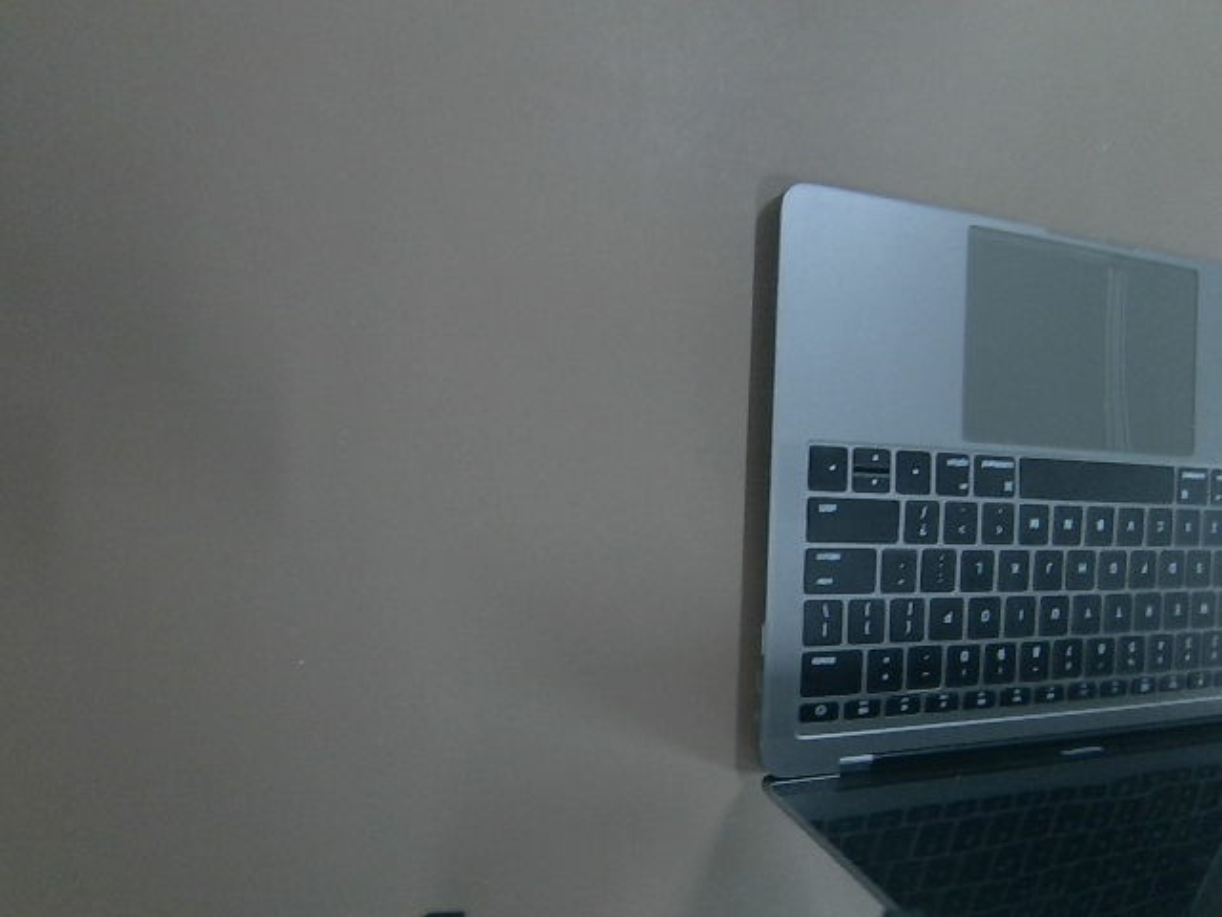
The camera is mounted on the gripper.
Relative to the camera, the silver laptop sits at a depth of 35 cm.
